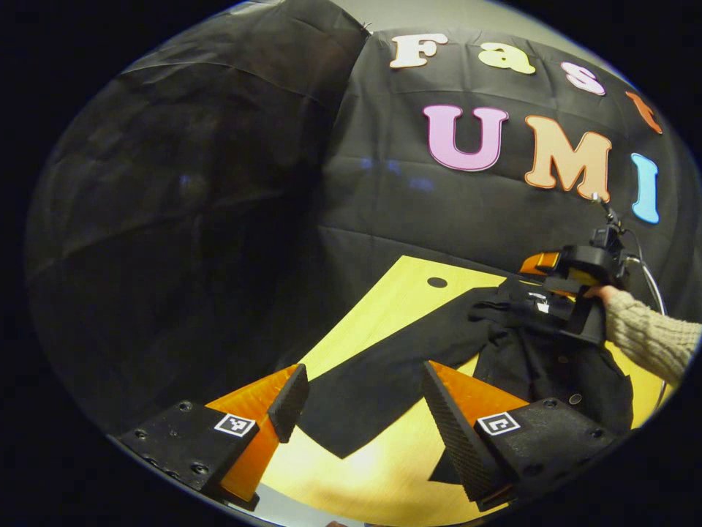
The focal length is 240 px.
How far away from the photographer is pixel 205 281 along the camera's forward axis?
471 millimetres

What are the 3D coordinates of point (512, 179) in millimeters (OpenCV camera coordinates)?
(540, -328, 596)

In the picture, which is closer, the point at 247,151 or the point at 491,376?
the point at 491,376

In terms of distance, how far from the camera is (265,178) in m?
0.58

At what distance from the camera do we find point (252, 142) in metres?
0.48

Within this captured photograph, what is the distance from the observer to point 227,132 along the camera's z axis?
1.299ft

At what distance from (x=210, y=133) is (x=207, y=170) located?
0.10 metres

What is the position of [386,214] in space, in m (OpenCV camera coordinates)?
(0.135, -0.217, 0.868)

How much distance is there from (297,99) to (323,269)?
2.647 feet

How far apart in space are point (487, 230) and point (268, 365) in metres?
0.98

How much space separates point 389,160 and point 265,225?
21.20 inches

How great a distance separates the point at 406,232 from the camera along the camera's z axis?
0.85 metres

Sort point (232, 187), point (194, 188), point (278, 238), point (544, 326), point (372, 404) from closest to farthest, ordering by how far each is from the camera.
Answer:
point (372, 404) → point (544, 326) → point (194, 188) → point (232, 187) → point (278, 238)

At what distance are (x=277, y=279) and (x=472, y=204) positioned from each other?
0.73 metres

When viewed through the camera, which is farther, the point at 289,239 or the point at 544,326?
the point at 289,239

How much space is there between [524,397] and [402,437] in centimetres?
18.2

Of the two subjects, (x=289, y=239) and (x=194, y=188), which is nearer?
(x=194, y=188)

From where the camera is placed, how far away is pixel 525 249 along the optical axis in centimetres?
63.5

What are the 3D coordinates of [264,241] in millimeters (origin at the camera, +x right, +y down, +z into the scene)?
(-259, -73, 655)

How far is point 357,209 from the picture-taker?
90.9 centimetres

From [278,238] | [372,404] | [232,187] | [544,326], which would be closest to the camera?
[372,404]

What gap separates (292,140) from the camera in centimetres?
62.2

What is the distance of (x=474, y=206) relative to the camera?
0.70 m
